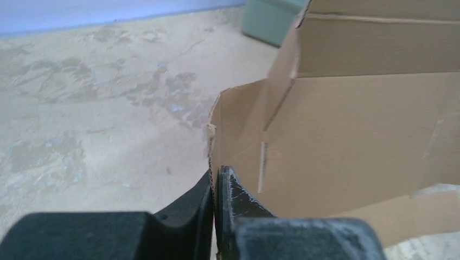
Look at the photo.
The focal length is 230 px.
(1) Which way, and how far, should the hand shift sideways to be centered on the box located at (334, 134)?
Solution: right 12.0 centimeters
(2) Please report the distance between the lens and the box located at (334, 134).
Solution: around 25.8 centimeters
